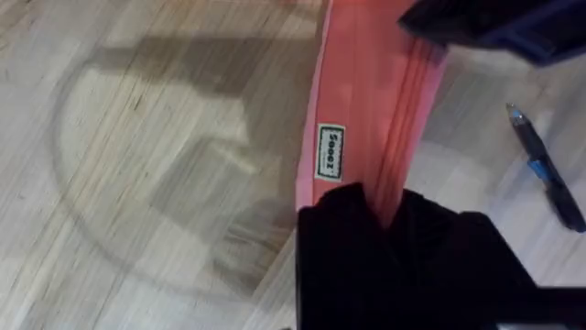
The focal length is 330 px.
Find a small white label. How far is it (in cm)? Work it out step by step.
Location: (330, 132)
Edge pixels: (327, 179), (331, 124)
Apparent span = sqrt((331 - 327)^2 + (179 - 124)^2) = 55 px
Actual span: about 3.3 cm
Distance = focal length * actual span / apparent span = 330 * 3.3 / 55 = 19.8 cm
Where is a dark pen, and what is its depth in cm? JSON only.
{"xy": [540, 161], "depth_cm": 29.1}
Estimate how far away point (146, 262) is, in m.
0.25
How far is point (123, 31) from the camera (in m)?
0.22
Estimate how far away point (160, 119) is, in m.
0.23
